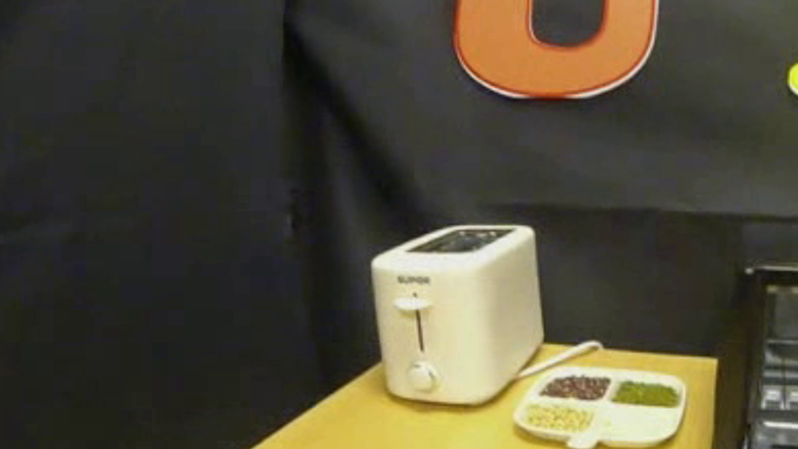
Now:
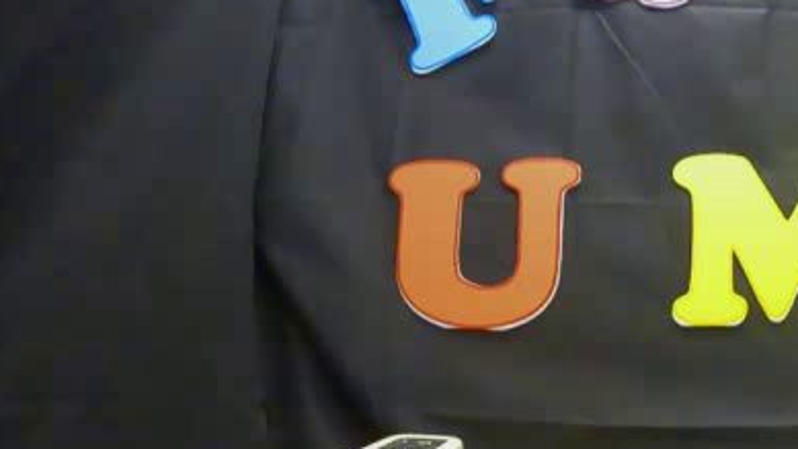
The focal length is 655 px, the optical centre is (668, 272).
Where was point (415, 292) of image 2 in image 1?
[477, 58]
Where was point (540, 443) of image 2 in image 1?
[627, 234]
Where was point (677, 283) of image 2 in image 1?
[795, 49]
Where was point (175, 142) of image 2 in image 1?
out of view
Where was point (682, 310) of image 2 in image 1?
out of view
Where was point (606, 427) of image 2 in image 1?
[706, 221]
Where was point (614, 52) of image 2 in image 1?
out of view
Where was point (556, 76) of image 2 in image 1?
out of view
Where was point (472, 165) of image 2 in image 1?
out of view
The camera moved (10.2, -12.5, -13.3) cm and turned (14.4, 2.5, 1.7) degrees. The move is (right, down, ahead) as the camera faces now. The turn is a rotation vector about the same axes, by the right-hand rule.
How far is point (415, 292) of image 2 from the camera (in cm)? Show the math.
Match in image 1: (477, 58)
Lens distortion: too large to triangulate
Depth by eye ≈ 94.9 cm
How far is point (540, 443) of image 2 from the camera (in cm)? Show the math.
Match in image 1: (627, 234)
Lens distortion: too large to triangulate
Depth by eye ≈ 91.9 cm
